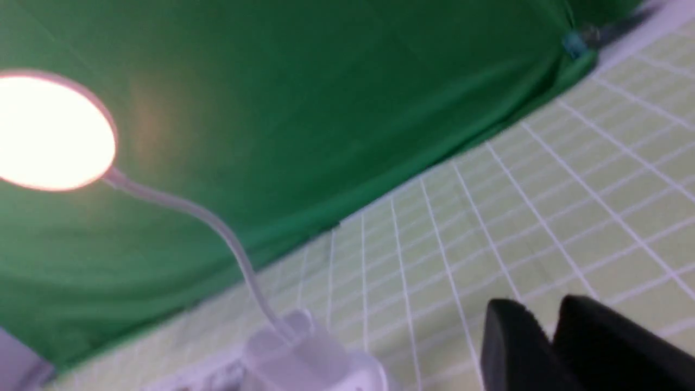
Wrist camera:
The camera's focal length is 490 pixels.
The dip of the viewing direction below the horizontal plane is 21 deg.
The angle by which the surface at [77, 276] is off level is 89 deg.
